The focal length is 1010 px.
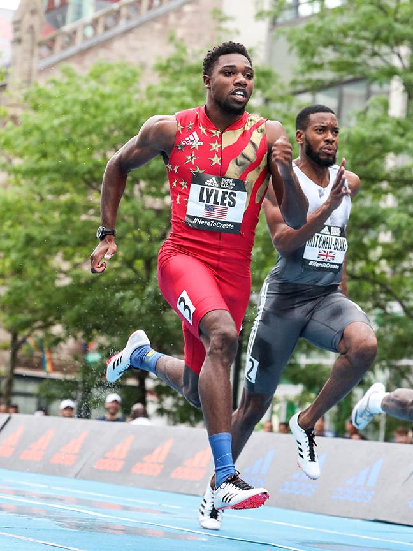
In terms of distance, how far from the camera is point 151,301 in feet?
74.1

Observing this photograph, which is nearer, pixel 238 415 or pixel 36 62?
pixel 238 415

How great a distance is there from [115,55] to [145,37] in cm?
131

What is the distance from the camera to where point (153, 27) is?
36.4 m

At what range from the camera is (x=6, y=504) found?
22.1 feet

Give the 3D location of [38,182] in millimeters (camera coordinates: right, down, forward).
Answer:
(-4122, -2276, 24859)

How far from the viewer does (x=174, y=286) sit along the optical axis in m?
5.91

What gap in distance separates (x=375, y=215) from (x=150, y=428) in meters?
8.73

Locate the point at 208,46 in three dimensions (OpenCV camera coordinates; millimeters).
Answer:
(50, -7141, 31656)

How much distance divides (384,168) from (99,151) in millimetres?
7539

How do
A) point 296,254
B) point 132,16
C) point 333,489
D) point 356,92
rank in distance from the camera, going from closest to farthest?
point 296,254
point 333,489
point 356,92
point 132,16

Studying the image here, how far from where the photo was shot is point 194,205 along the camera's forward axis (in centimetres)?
599

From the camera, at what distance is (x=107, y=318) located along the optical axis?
2405 centimetres

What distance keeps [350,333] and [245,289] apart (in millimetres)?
753

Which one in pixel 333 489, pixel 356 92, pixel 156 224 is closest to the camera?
pixel 333 489

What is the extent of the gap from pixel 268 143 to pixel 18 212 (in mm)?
20679

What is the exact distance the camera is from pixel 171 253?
6.07 meters

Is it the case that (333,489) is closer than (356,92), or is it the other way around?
(333,489)

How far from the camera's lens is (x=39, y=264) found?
25.5 metres

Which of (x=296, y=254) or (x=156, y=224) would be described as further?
(x=156, y=224)

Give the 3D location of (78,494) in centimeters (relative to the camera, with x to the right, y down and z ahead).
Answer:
(-118, 202, 936)

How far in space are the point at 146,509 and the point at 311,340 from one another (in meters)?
2.25

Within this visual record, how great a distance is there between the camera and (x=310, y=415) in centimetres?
671
